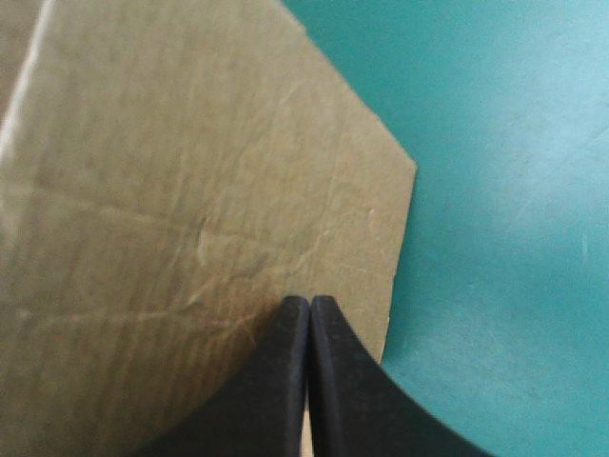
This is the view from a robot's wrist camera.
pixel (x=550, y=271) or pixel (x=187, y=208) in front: Pixel (x=187, y=208)
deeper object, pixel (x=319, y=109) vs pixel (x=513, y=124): Pixel (x=513, y=124)
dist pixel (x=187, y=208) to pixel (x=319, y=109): 2.0 inches
